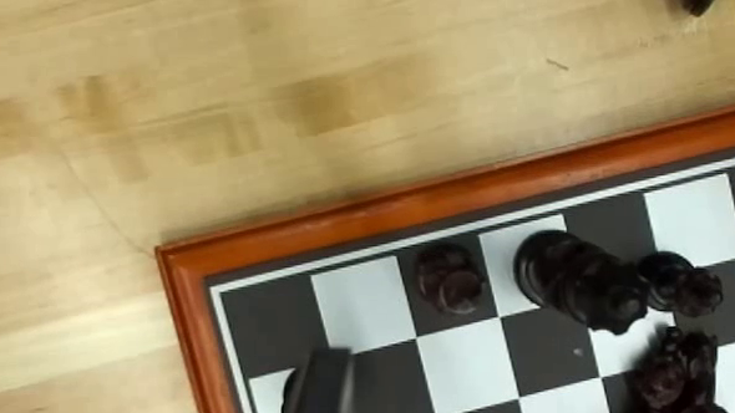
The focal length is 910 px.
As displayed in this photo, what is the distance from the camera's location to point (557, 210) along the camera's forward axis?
16.54 inches

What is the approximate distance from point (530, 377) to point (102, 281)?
8.12 inches

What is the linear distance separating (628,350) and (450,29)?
0.568 feet

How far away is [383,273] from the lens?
421mm

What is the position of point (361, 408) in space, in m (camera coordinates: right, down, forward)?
(-0.002, 0.095, 0.421)

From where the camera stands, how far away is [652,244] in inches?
16.47

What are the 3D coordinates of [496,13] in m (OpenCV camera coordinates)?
(0.061, -0.091, 0.436)

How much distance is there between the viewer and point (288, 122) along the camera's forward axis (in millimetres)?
438

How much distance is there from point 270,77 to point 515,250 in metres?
0.140

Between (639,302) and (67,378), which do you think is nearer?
(639,302)

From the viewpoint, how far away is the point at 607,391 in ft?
1.372

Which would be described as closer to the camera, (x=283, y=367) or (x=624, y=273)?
(x=624, y=273)

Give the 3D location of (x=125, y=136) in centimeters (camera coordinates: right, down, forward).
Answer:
(-11.2, -3.2, 44.0)

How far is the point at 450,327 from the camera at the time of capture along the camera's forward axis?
420 mm

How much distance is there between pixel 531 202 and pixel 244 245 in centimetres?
13.3

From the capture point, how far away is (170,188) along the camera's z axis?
17.31 inches

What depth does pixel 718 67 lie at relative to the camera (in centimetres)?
43.4

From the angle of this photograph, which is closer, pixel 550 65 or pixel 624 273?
pixel 624 273

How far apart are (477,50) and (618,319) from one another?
17.7cm

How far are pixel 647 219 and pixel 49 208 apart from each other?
279mm

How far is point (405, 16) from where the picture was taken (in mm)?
437
